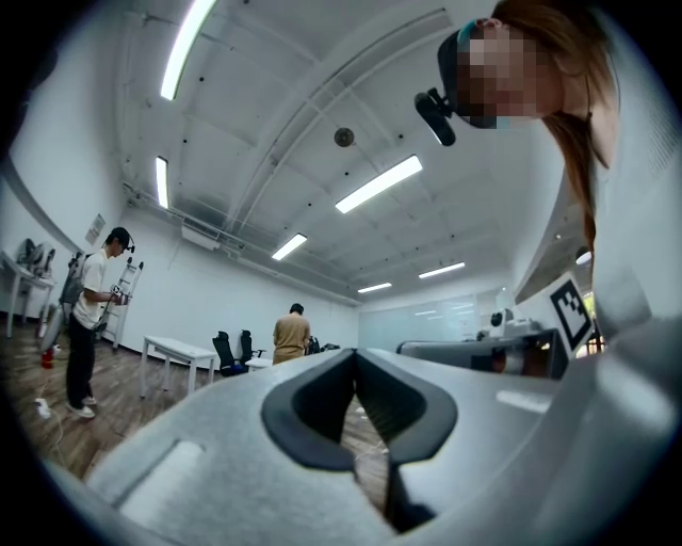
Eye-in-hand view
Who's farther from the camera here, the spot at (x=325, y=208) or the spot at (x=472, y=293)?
The spot at (x=472, y=293)
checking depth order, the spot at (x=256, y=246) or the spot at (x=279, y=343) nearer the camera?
The spot at (x=279, y=343)
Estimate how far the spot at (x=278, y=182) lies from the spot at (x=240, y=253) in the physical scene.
5.6 ft
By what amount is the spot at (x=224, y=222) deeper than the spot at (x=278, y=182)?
1.9 ft
